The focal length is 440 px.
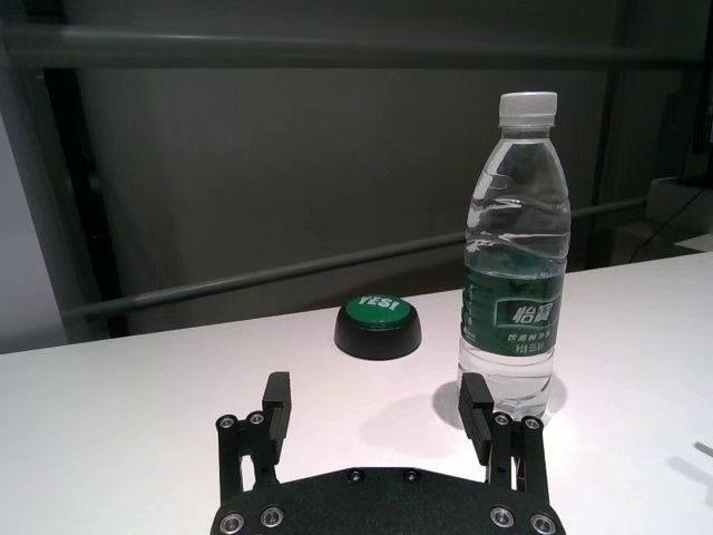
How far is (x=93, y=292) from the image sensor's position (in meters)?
0.744

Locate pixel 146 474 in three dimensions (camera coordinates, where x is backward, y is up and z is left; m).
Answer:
(-0.280, -0.134, 0.133)

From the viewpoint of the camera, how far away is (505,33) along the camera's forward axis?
96.5 centimetres

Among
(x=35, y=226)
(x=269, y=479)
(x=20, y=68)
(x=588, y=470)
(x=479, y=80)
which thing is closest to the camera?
(x=269, y=479)

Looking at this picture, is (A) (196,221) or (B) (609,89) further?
(B) (609,89)

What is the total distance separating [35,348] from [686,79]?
60.30 inches

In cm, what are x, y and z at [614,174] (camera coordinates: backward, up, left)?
(-125.1, 26.7, -75.6)

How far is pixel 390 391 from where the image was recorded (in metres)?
0.356

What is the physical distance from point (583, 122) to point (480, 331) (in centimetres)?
108.7

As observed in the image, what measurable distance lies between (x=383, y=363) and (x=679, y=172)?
50.47 inches

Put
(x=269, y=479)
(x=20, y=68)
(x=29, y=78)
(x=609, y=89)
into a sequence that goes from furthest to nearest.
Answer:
(x=609, y=89) → (x=29, y=78) → (x=20, y=68) → (x=269, y=479)

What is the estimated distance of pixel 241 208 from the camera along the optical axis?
0.848m

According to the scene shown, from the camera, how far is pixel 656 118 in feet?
4.084

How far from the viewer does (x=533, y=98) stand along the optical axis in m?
0.254

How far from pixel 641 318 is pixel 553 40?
82.8 cm

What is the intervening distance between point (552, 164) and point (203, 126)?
666 millimetres

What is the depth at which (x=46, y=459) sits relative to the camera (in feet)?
0.962

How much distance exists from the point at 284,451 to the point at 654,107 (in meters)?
1.421

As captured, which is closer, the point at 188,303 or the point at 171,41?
the point at 171,41

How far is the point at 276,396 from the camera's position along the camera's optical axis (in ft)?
0.518

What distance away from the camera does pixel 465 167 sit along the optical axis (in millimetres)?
1030

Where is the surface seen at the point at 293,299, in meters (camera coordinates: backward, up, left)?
(-0.940, -0.070, 0.127)

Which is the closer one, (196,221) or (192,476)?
(192,476)
